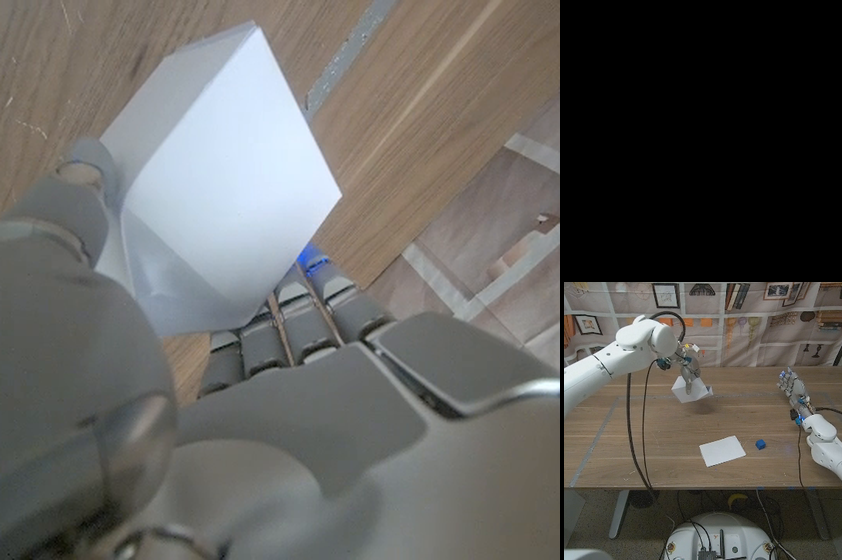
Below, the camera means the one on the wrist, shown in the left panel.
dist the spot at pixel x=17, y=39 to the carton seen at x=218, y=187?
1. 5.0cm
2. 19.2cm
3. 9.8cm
2
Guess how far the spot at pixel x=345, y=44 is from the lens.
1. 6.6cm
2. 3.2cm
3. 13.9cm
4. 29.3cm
4
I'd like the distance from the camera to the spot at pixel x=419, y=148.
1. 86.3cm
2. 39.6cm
2
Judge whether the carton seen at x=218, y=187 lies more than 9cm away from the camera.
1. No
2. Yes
2
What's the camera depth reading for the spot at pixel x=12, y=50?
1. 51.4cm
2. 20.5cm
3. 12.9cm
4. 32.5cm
2
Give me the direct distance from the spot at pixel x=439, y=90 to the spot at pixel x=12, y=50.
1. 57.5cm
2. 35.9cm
2
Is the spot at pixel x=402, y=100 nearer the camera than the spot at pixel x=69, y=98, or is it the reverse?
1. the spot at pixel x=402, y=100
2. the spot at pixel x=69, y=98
2
